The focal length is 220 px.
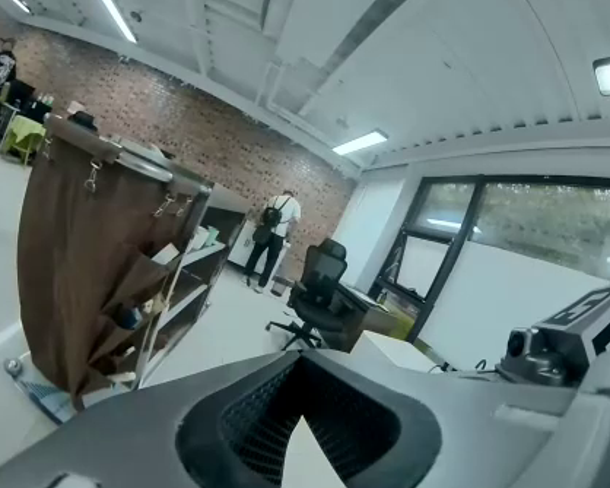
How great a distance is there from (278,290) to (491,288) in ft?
8.674

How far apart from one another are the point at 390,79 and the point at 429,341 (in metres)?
2.723

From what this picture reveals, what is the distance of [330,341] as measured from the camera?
7.393 ft

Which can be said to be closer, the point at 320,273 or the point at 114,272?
the point at 114,272

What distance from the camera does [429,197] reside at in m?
2.898

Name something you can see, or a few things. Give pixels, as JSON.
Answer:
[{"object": "cart", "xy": [76, 249]}]

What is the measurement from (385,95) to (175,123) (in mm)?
3117

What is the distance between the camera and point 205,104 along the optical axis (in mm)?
2997

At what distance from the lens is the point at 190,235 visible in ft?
2.042

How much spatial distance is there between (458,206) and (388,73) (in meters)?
1.739

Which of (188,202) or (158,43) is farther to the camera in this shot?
(158,43)

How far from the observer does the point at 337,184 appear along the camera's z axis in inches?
153.85

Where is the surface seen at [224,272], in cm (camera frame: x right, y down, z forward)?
(-110.9, 40.1, 289.8)

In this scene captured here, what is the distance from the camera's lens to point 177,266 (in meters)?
0.630

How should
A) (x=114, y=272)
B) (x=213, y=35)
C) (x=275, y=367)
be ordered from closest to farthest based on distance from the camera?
(x=275, y=367), (x=114, y=272), (x=213, y=35)

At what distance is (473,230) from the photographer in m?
2.163

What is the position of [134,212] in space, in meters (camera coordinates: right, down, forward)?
(-0.328, -0.058, 0.353)

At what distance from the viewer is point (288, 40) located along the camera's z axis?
1.484 m
